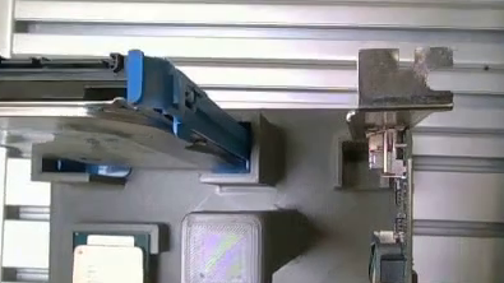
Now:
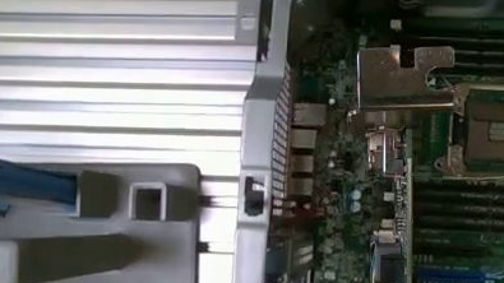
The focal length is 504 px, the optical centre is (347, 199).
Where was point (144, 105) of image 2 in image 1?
[319, 27]
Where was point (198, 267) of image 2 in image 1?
hidden
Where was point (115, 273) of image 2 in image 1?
[287, 264]
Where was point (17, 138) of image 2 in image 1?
hidden
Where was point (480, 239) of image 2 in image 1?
out of view
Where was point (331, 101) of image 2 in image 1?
out of view
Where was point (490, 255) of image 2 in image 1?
out of view
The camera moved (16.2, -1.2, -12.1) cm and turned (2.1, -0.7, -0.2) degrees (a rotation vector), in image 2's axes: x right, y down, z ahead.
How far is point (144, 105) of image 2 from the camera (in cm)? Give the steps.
Same point in image 1: (319, 27)
Lens distortion: small
Corrected for the turn = (319, 27) rotated by (-2.1, 0.7, 0.2) degrees = (326, 47)
Shift in x = 326 - 144 = 182 px
Pixels from centre = 326 - 347 = -21 px
Depth = (focal length · move right - pixels from centre · move ahead) / shift = (504 · 16.2 - (-21) · (-12.1)) / 182 = (8164.8 - 254.1) / 182 = 7910.7 / 182 = 43.5 cm
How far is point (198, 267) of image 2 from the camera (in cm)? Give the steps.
Same point in image 1: hidden, so can't triangulate
Depth ≈ 42.1 cm
